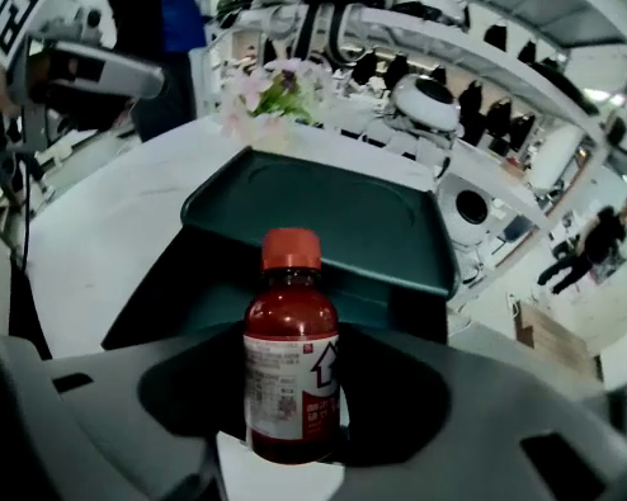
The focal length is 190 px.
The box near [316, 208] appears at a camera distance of 18.5 centimetres.
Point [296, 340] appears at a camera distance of 7.5 centimetres.
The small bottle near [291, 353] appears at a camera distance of 7.4 centimetres.
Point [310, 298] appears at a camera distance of 8.7 centimetres.
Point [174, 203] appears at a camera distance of 25.4 centimetres.
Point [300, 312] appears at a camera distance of 8.1 centimetres.
